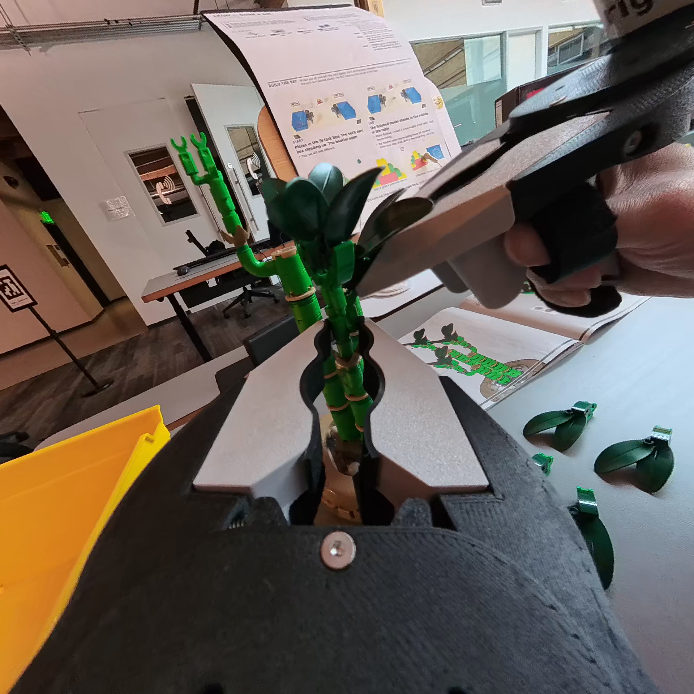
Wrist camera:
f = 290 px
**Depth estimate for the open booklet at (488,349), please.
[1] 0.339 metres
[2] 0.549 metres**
1

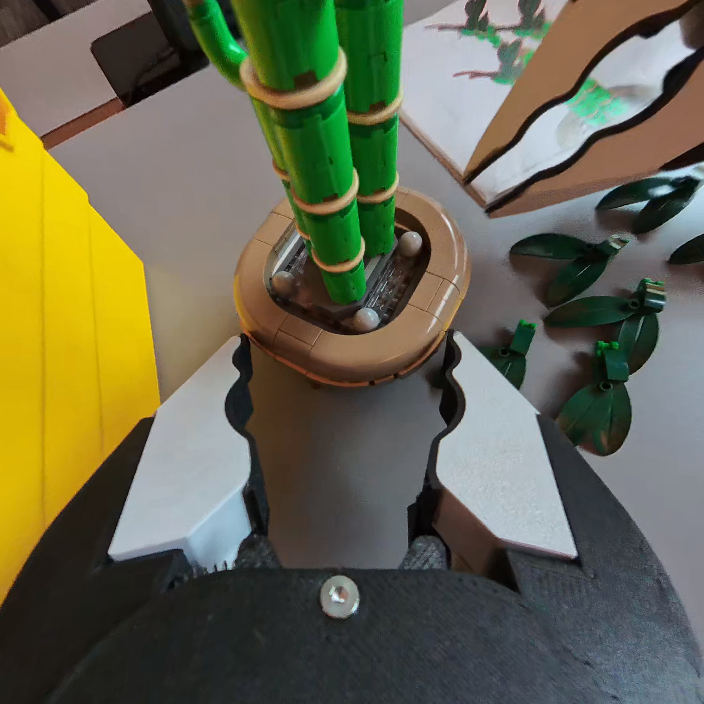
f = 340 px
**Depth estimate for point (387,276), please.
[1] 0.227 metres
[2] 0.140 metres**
2

